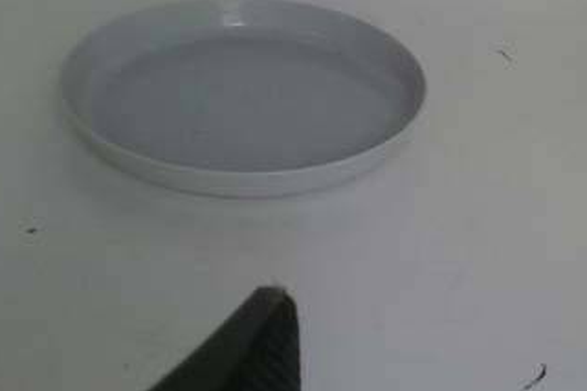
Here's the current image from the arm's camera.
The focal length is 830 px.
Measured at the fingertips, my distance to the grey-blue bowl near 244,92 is 34.8 cm.
